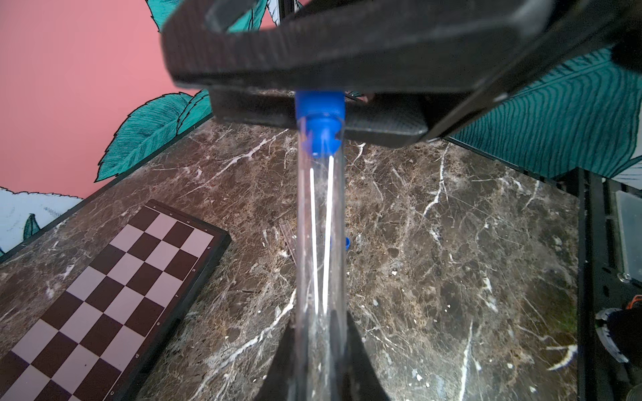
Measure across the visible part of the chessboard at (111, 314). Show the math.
Actual size ≈ 14.6 cm
Opposite edges: (74, 280), (158, 357)
Apparent size = √((158 − 74)² + (357 − 280)²) = 114 px
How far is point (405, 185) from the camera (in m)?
0.425
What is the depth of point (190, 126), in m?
0.511
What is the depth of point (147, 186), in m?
0.405
